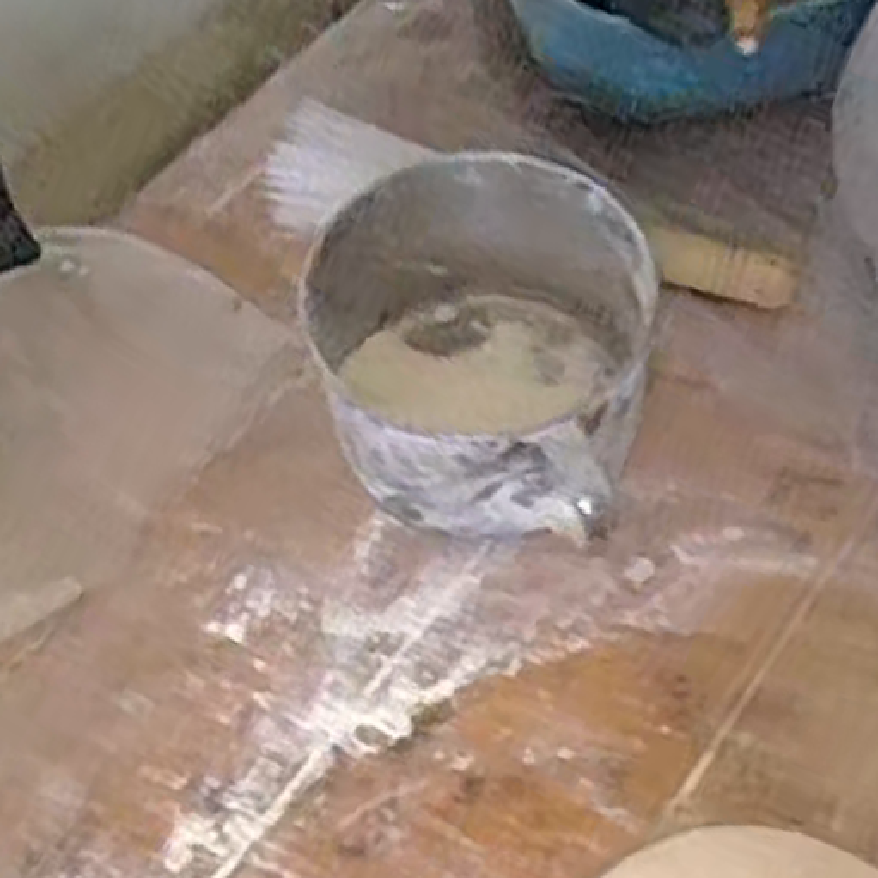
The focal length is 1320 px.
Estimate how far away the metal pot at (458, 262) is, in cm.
58.3
